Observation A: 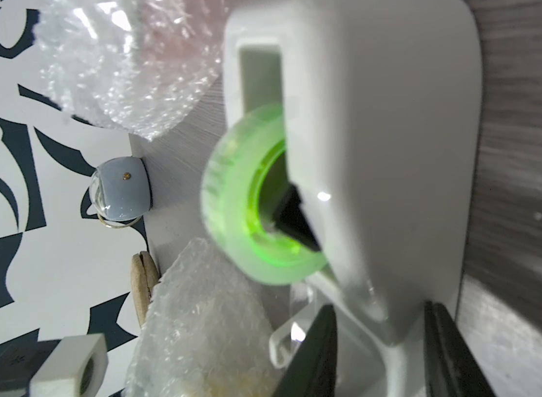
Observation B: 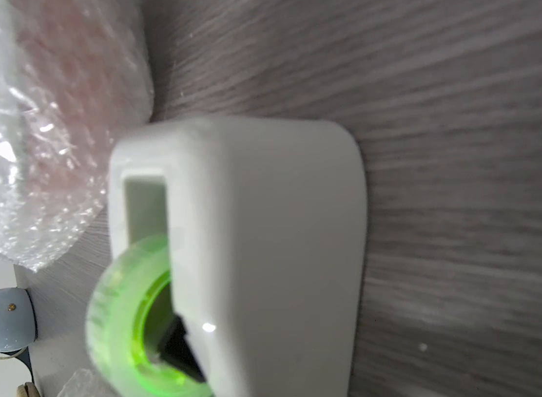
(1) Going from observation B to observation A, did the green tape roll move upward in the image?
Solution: yes
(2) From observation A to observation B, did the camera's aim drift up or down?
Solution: up
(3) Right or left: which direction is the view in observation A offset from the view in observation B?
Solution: left
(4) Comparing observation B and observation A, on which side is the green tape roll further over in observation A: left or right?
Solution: right
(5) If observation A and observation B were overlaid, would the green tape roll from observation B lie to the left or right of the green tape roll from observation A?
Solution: left
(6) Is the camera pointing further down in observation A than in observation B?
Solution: yes
